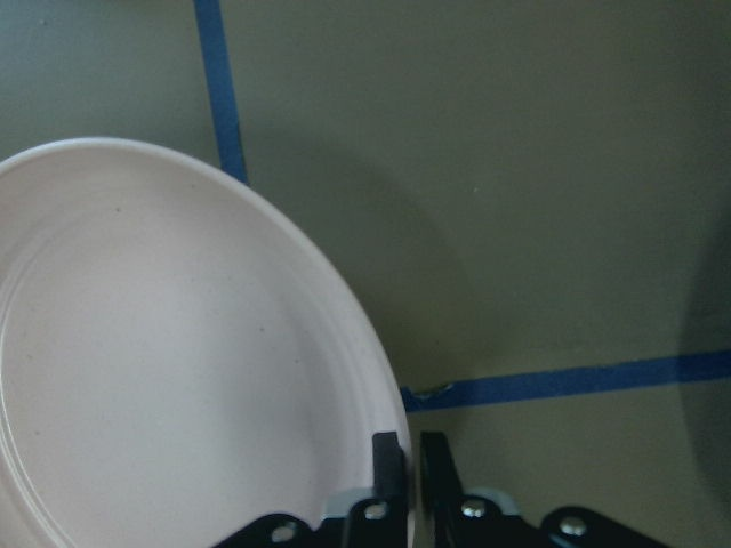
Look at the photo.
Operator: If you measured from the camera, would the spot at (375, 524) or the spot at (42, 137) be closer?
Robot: the spot at (375, 524)
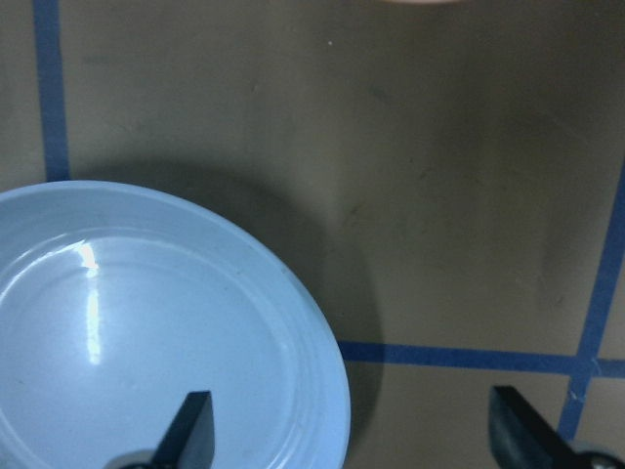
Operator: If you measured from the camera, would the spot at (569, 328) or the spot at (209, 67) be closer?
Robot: the spot at (209, 67)
